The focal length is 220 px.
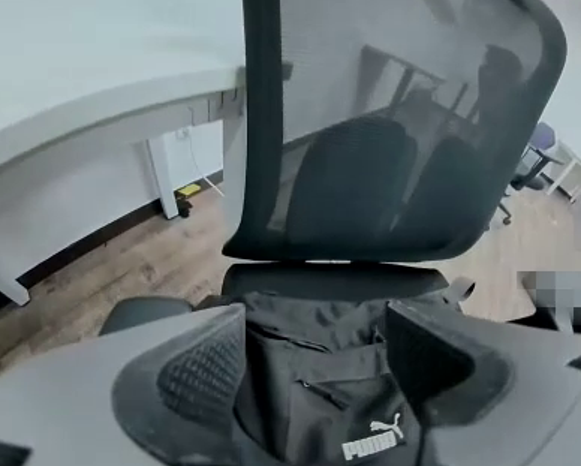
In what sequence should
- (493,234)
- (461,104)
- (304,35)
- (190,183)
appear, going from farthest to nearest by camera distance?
1. (493,234)
2. (190,183)
3. (461,104)
4. (304,35)

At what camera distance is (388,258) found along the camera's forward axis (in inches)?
15.91

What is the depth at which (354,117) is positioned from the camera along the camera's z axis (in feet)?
0.743

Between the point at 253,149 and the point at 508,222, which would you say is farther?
the point at 508,222

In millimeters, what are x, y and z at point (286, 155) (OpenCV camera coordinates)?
(-5, -88, 247)

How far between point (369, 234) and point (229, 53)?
0.323 metres

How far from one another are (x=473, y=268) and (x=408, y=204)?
1279 mm

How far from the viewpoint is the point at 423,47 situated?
0.181 m

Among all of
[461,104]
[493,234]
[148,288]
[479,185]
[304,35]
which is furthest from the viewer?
[493,234]

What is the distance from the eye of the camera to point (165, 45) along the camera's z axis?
0.720 feet

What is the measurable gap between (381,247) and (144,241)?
3.045ft

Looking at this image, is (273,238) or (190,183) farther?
(190,183)

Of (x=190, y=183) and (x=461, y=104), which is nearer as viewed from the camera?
(x=461, y=104)

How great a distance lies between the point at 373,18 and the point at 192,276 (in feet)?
3.010

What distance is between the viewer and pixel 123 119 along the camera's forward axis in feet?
0.552

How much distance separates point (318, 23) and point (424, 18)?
0.133 metres

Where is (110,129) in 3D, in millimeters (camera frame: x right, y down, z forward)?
(-167, -87, 165)

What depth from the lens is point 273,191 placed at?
0.896 feet

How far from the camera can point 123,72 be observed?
0.488 ft

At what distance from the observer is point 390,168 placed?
0.881 ft

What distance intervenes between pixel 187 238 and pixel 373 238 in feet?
2.685

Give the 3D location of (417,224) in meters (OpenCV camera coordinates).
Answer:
(0.205, -0.010, 0.335)

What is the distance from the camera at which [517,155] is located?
257 mm
